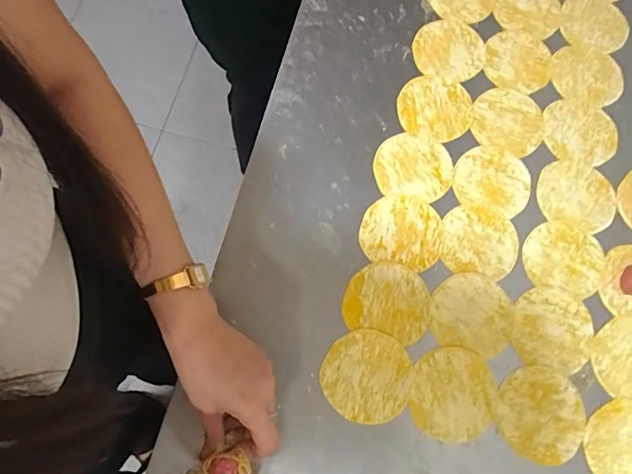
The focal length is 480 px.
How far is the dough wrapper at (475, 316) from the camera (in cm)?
46.8
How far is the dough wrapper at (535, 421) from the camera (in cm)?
44.3
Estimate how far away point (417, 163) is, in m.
0.511
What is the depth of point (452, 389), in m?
0.443
